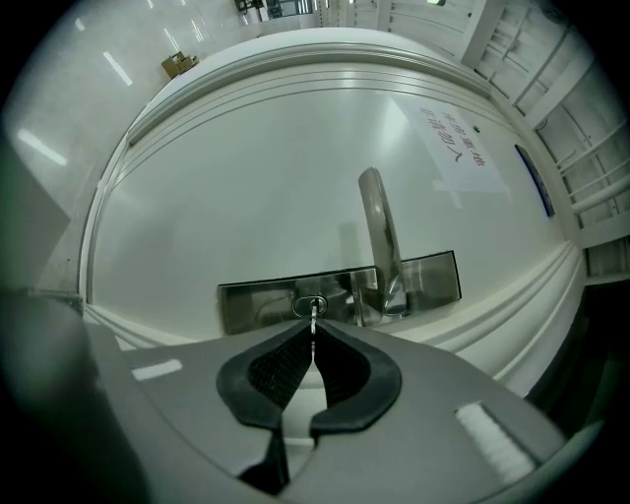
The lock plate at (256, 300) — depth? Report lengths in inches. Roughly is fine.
7
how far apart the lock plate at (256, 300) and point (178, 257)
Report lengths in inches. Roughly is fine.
6
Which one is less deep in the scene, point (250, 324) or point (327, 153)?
point (250, 324)
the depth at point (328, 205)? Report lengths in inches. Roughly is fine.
8
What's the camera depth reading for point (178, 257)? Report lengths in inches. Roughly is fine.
8
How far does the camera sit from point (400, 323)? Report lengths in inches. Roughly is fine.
6
